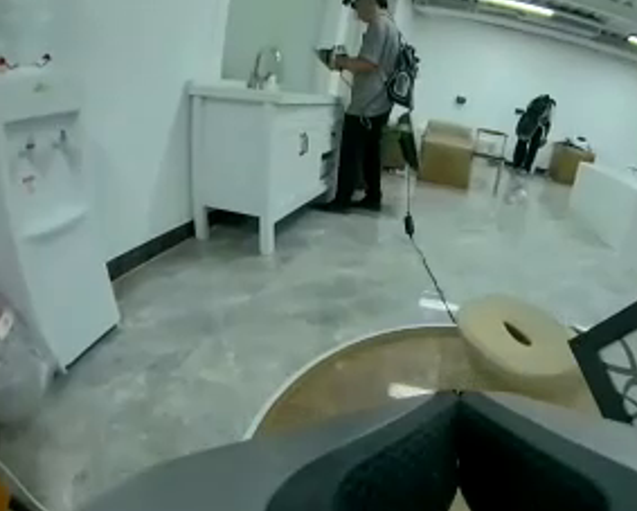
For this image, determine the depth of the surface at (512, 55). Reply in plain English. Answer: Looks like 4.12 m.
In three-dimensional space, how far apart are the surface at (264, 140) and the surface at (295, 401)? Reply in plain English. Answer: Approximately 1.37 m.
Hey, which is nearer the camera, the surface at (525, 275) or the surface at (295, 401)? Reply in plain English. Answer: The surface at (295, 401), it seems.
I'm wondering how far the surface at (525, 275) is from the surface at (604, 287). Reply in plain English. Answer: Just about 0.57 m.
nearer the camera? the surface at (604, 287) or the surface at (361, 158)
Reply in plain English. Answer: The surface at (604, 287), by the look of it.
